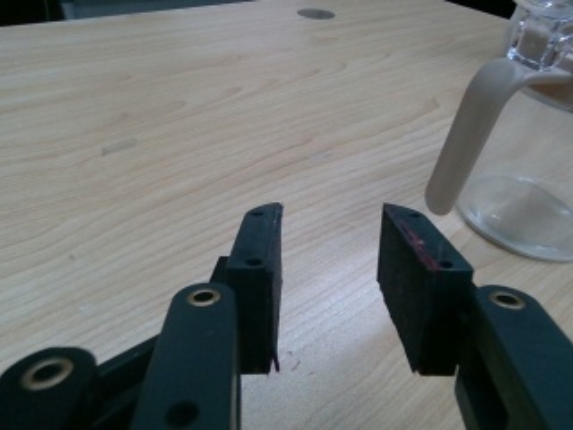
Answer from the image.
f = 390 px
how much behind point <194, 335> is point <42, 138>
7.3 inches
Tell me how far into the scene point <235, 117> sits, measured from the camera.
11.1 inches
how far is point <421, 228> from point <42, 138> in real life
9.8 inches
